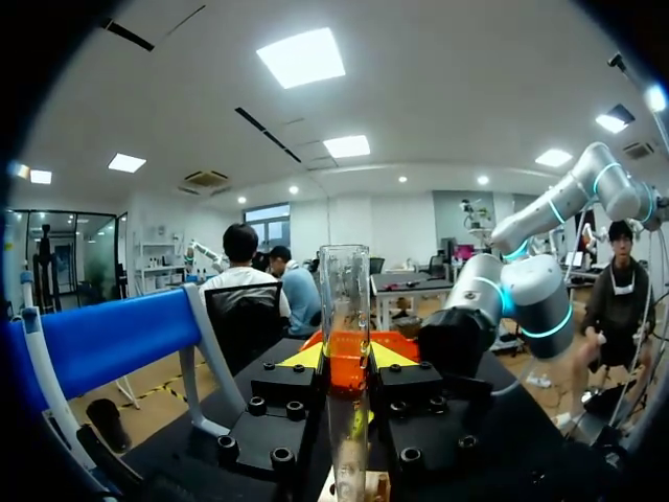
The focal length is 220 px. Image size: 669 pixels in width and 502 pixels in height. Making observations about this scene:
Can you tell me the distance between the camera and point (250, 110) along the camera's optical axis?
71.20 inches

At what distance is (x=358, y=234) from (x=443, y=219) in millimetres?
2159

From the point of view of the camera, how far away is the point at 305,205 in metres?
5.498

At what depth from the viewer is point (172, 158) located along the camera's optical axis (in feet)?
7.475

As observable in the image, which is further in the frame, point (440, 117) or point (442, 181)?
point (442, 181)

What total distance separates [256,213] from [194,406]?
6123mm

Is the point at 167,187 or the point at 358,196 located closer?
the point at 167,187

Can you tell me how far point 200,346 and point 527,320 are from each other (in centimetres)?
45.9

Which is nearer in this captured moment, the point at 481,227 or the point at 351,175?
the point at 481,227

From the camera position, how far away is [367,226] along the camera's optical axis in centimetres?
522.9

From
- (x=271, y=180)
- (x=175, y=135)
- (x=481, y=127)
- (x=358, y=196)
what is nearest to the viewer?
(x=175, y=135)

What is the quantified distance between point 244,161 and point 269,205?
8.670ft

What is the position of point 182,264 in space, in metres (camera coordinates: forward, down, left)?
(3.897, 0.045, 3.559)

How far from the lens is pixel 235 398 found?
0.754ft

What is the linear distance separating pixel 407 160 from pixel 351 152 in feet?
3.503

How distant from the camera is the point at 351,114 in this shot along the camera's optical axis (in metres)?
2.165

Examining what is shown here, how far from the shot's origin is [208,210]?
15.682 feet

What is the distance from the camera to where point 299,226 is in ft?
18.210

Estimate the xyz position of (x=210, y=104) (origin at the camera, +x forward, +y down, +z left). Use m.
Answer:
(1.497, -1.594, 1.361)

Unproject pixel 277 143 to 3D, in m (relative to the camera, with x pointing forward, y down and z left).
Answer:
(2.664, -1.637, 0.943)

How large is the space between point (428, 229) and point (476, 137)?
2.810 metres

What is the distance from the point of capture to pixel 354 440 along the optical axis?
7.9 cm

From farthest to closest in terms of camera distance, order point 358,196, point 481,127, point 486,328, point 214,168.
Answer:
point 358,196 > point 214,168 > point 481,127 > point 486,328
